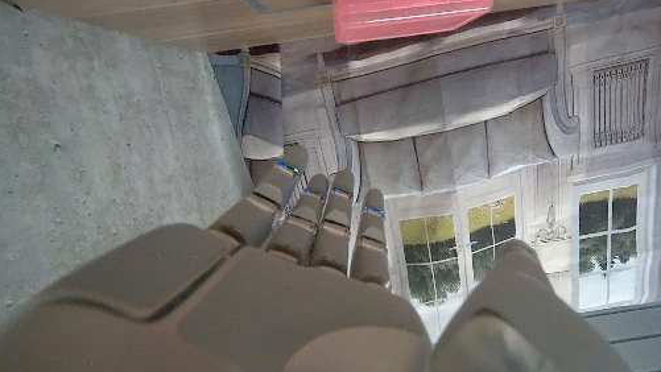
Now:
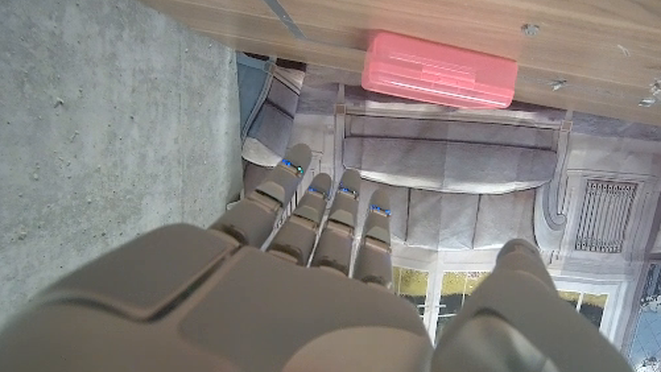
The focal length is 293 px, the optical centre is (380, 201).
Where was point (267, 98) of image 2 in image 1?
[250, 91]
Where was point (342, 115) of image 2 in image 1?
[328, 84]
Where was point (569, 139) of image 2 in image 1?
[565, 34]
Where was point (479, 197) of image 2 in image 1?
[485, 124]
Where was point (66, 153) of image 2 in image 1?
[80, 192]
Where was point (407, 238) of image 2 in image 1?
[422, 187]
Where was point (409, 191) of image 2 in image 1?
[414, 141]
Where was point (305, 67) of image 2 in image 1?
[278, 48]
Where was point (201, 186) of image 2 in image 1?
[214, 196]
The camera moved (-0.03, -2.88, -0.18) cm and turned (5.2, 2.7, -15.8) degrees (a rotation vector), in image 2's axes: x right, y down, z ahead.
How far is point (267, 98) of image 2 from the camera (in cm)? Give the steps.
In image 1: (250, 91)
Lens distortion: small, but non-square pixels can throw off triangulation
Depth by eye ≈ 72.8 cm
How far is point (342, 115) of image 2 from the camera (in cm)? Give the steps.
In image 1: (328, 84)
Lens distortion: small, but non-square pixels can throw off triangulation
Depth by eye ≈ 75.7 cm
